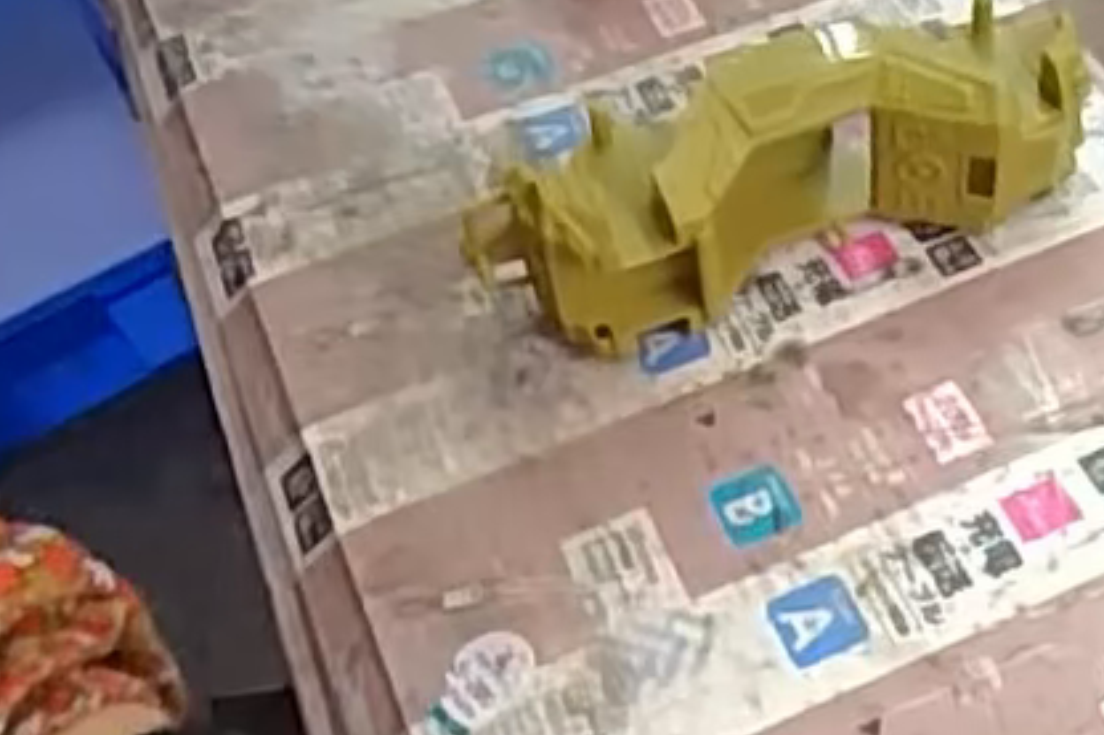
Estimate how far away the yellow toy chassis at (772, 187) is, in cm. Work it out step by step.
Opposite edges: (477, 271), (1085, 61)
Real size: about 17.6 cm
Size in pixels = sqrt((1085 - 477)^2 + (271 - 61)^2) = 643 px
Focal length: about 1630 px
Depth = focal length * real size / size in pixels = 1630 * 17.6 / 643 = 44.6 cm
